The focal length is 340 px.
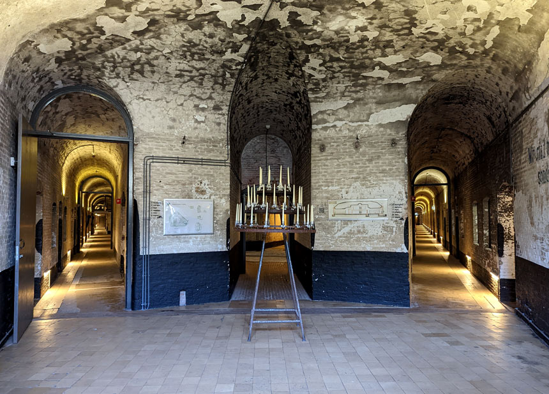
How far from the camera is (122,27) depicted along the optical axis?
5734 millimetres

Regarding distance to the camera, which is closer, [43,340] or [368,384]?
[368,384]

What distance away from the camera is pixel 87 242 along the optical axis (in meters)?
23.6

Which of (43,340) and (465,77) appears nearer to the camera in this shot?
(43,340)

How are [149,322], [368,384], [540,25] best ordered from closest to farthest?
[368,384] < [540,25] < [149,322]

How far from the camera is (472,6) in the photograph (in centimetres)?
527

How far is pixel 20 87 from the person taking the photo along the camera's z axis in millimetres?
5711

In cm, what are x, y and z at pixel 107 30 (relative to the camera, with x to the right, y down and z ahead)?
(-281, -279, 573)

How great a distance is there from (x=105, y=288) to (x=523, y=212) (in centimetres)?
994

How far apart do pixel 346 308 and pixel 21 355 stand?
18.1 feet

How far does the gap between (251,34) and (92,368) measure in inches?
230

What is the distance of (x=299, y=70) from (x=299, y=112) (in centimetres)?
158

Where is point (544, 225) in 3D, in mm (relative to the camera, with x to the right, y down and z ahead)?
(4242, 441, 5352)

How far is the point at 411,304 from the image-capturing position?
296 inches

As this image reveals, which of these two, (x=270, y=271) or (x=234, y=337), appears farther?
(x=270, y=271)

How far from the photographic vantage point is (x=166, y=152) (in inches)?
290

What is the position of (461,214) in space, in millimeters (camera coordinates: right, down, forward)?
(7425, 683, 13516)

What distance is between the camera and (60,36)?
18.1 feet

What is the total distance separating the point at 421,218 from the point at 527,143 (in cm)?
4022

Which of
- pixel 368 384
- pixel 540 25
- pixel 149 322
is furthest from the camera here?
pixel 149 322

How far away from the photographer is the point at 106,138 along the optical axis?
22.5 ft

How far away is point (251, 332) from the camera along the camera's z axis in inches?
210

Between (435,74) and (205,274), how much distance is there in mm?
6495
